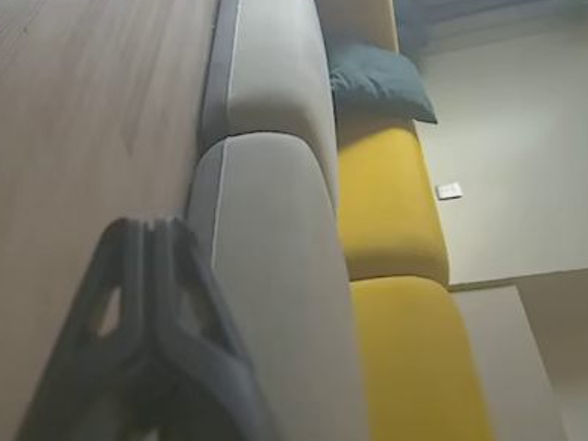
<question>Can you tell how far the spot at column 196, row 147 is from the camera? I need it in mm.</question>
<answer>1970 millimetres or so.</answer>
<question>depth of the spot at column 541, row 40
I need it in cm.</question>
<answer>Close to 345.5 centimetres.</answer>
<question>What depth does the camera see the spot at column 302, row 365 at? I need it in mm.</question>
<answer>I'd say 1337 millimetres.</answer>
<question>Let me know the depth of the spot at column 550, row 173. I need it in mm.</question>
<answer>Estimated at 2823 millimetres.</answer>
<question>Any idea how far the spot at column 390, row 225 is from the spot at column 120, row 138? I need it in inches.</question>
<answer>Close to 43.9 inches.</answer>
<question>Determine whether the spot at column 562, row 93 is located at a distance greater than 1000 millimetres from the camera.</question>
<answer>Yes.</answer>
